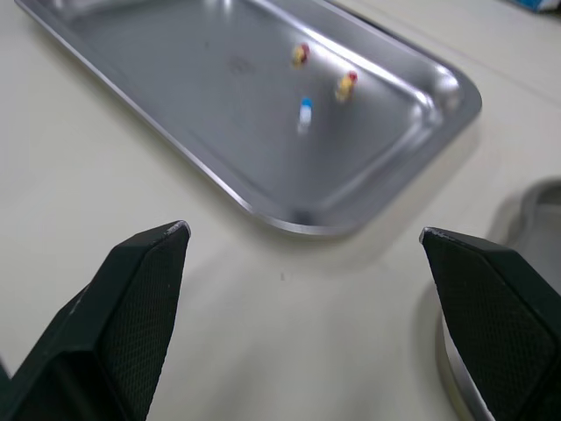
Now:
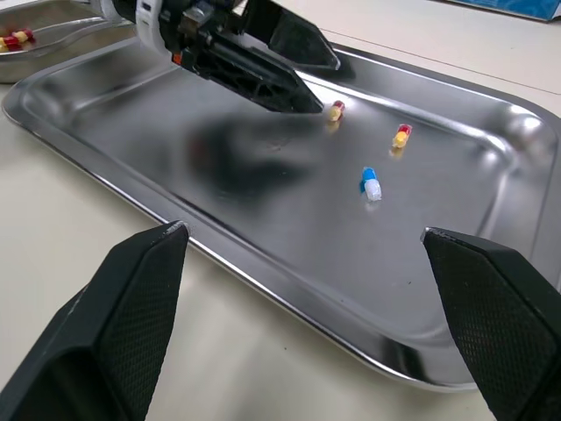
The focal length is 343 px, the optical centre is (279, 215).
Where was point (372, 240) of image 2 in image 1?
[295, 150]
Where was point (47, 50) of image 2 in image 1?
out of view
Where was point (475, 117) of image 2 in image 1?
[414, 76]
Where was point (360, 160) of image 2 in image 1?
[308, 93]
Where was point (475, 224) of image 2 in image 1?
[379, 153]
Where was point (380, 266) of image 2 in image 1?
[295, 166]
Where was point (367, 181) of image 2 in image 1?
[302, 108]
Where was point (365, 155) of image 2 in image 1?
[313, 91]
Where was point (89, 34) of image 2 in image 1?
out of view
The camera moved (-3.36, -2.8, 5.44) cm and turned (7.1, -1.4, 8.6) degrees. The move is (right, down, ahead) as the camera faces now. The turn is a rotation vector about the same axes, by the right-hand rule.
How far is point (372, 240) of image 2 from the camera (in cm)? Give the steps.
Same point in image 1: (295, 150)
Lens distortion: small
With the camera's turn undone = (295, 150) rotated by (-7.1, 1.4, -8.6) degrees = (296, 191)
Parallax in x = 296 - 372 = -76 px
Pixels from centre = 296 - 279 = 17 px
Depth = (focal length × move right - pixels from centre × move ahead) / parallax = (343 × (-3.36) - 17 × 5.44) / (-76) = (-1152.48 - 92.48) / (-76) = -1244.96 / (-76) = 16.4 cm
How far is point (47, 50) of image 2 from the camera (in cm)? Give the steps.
Same point in image 1: out of view, so can't triangulate
Depth ≈ 26.1 cm
